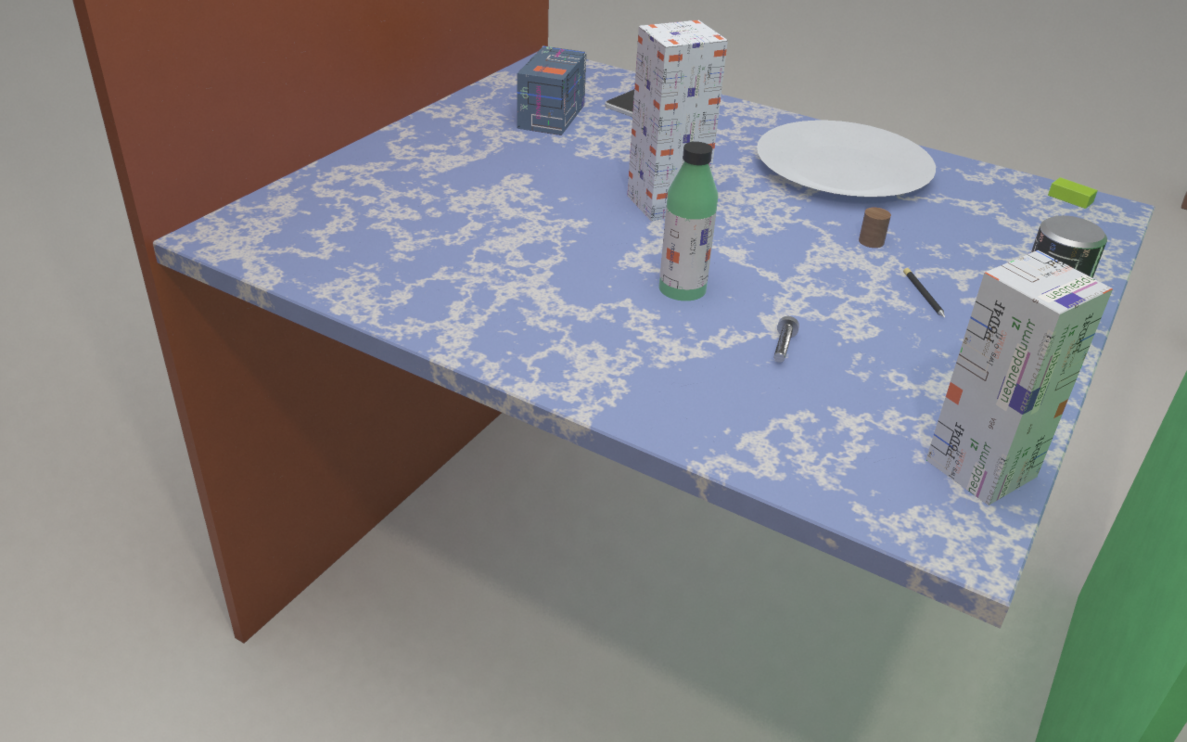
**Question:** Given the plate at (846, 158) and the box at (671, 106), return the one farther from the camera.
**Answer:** plate

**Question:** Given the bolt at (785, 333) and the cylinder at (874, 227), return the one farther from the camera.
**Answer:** cylinder

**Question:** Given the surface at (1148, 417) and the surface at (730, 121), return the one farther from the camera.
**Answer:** surface at (1148, 417)

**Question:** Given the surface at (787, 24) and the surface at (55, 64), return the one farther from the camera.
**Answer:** surface at (787, 24)

